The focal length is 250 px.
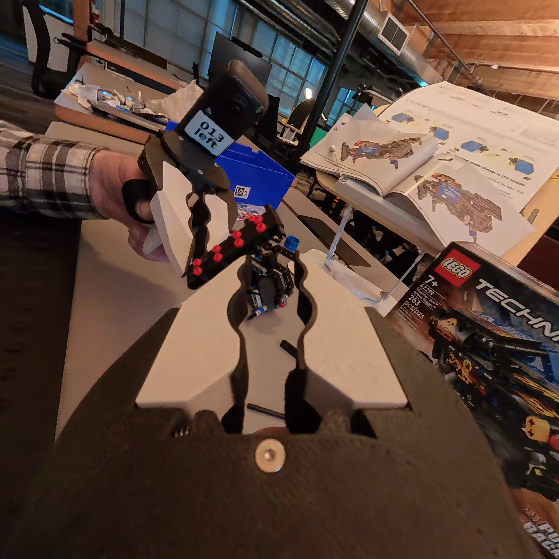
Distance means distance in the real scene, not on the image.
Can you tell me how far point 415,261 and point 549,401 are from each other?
236mm

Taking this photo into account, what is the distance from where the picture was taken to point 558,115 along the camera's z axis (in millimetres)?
4977

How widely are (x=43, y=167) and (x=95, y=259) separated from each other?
0.11 metres

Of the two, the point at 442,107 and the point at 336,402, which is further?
the point at 442,107

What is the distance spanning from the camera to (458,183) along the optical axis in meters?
0.37

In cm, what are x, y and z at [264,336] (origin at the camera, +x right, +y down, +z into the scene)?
(-2.0, 7.3, 32.1)

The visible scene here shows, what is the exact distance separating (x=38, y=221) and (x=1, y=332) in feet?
0.55

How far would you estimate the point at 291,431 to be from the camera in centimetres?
23.5

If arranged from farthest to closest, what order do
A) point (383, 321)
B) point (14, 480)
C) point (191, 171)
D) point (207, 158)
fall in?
1. point (207, 158)
2. point (191, 171)
3. point (14, 480)
4. point (383, 321)

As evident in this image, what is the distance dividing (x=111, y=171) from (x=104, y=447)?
0.828 feet

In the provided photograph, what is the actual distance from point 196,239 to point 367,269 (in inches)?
21.14

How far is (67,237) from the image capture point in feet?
0.96

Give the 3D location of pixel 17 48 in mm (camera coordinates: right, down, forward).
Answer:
(-4055, -3572, 3813)

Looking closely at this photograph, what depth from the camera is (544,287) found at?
0.26 meters

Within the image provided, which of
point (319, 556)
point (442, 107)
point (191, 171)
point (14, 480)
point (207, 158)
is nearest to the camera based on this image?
point (319, 556)

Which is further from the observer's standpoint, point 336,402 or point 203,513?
point 336,402

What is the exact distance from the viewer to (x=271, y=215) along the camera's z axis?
5.67 inches

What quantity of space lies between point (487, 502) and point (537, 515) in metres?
0.32

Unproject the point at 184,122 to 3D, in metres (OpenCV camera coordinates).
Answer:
(-0.090, -0.148, 0.237)

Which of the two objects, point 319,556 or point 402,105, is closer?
point 319,556

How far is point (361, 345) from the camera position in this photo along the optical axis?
0.08 meters

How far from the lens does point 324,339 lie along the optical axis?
81 millimetres

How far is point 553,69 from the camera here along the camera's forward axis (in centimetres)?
412.8
